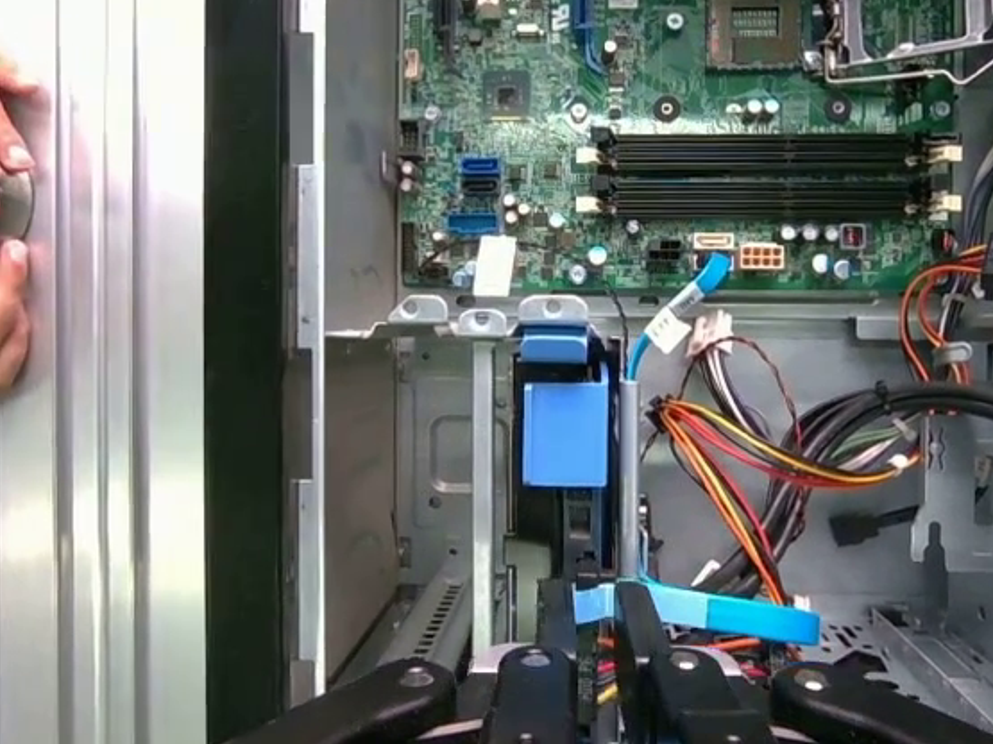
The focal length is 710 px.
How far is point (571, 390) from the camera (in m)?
0.177
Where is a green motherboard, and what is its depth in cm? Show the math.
Pixel: (664, 56)
Opposite edges: (401, 98), (952, 98)
Size in the image = 952 - 401 = 551 px
True size ≈ 24.4 cm
Depth = focal length · true size / size in the image = 710 · 24.4 / 551 = 31.4 cm
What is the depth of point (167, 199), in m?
0.347
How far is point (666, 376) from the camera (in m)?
0.326
